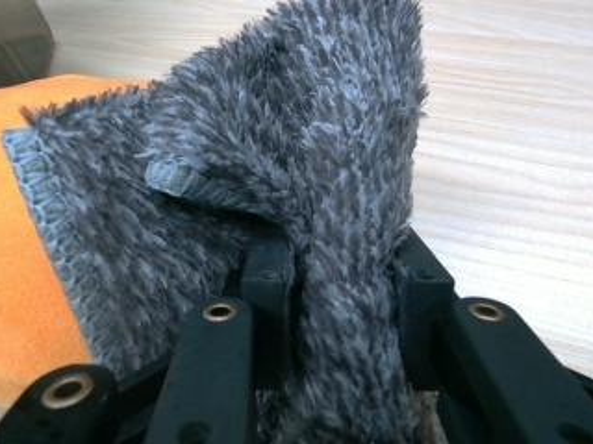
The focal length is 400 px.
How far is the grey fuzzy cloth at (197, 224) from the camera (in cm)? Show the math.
Actual size ≈ 7.8 cm
Edge pixels: (40, 228), (406, 220)
Apparent size = √((406 - 40)² + (228 - 220)²) = 366 px
Distance = focal length × actual size / apparent size = 400 × 7.8 / 366 = 8.5 cm
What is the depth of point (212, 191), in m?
0.09
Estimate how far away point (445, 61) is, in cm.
26.5
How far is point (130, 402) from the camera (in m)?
0.06
